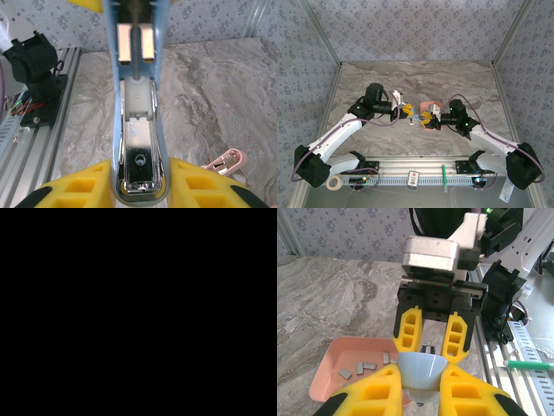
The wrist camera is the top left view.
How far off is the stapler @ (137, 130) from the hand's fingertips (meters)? 0.025
